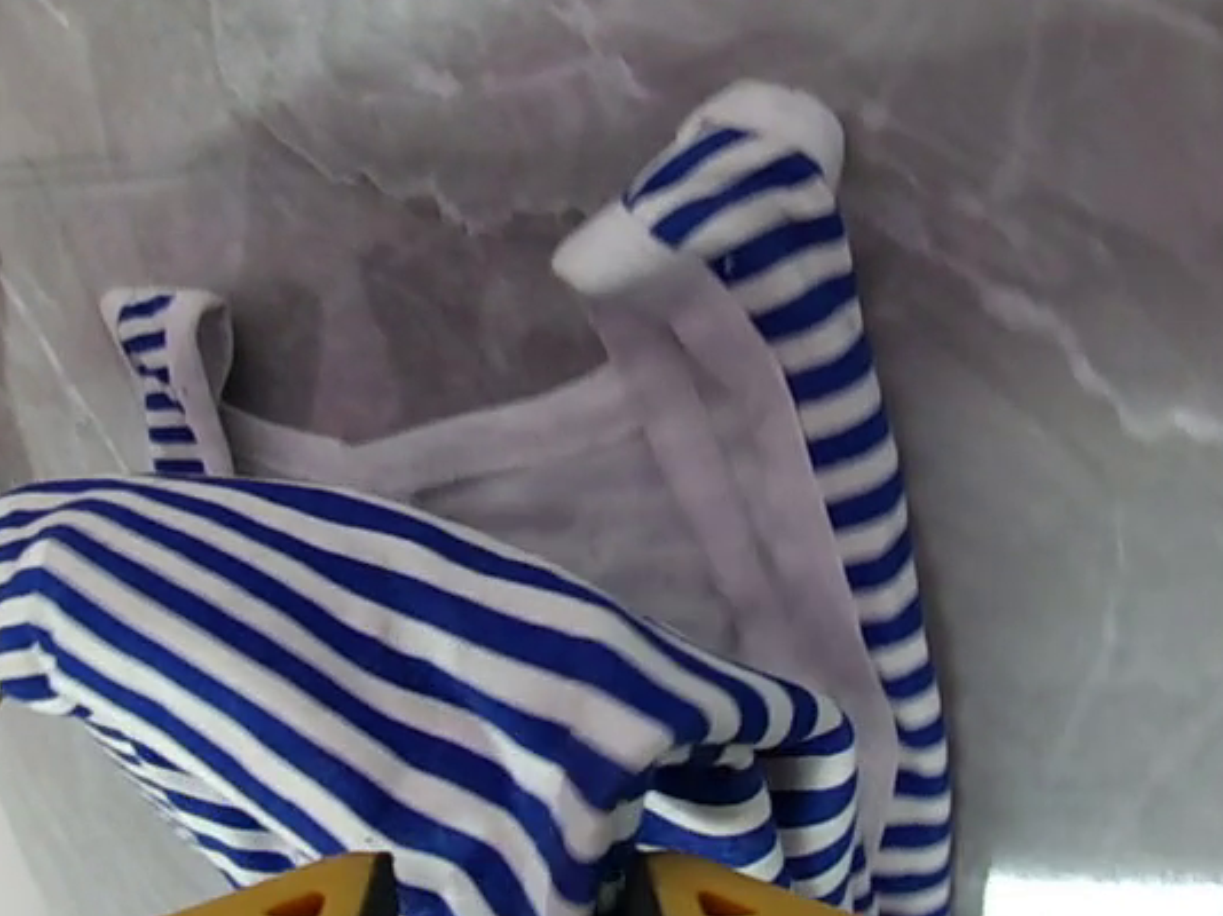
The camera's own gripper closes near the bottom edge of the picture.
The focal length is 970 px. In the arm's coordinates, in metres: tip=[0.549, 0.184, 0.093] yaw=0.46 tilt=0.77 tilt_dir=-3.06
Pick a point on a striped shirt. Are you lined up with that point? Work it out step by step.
Striped shirt: at (365, 672)
Going straight down, the gripper lands at: (528, 890)
Error right in the picture ≈ -0.030 m
Error up in the picture ≈ 0.014 m
Picture right, in the arm's axes = (cos(yaw), sin(yaw)) = (cos(0.46), sin(0.46)) = (0.896, 0.444)
Picture up, in the arm's axes = (-sin(yaw), cos(yaw)) = (-0.444, 0.896)
Move = error right · picture right + error up · picture up = -0.030 · (0.896, 0.444) + 0.014 · (-0.444, 0.896) = (-0.033, -0.001) m
New position = tip + move = (0.549, 0.184) + (-0.033, -0.001) = (0.516, 0.183) m
Distance to move = √((-0.033)² + (-0.001)²) = 0.033 m
Lined up (within 0.02 m)? 0.033 ≥ 0.02, so no
